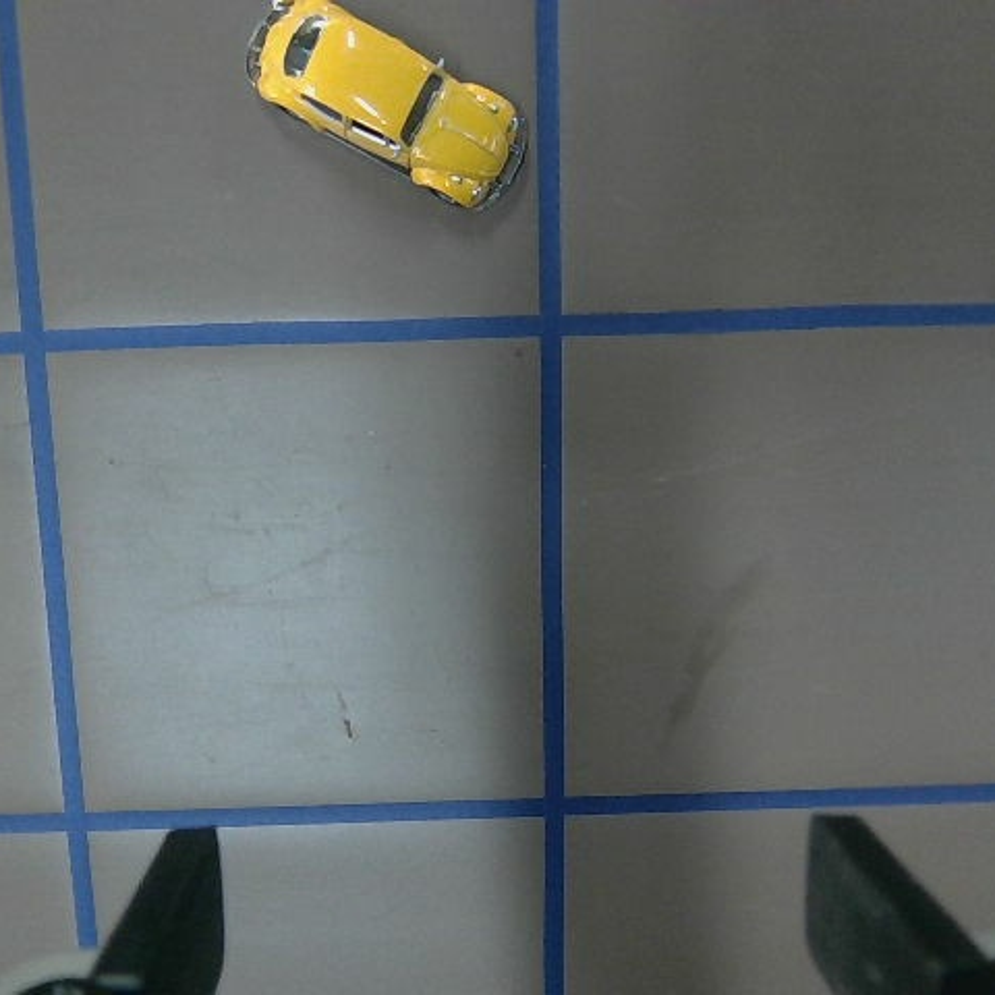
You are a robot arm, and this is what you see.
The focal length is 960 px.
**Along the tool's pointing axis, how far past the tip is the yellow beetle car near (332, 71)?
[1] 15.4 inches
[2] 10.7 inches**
2

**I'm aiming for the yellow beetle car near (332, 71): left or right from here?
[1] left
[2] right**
1

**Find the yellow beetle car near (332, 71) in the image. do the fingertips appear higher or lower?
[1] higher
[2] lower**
2

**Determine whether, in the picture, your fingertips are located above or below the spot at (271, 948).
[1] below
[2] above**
2

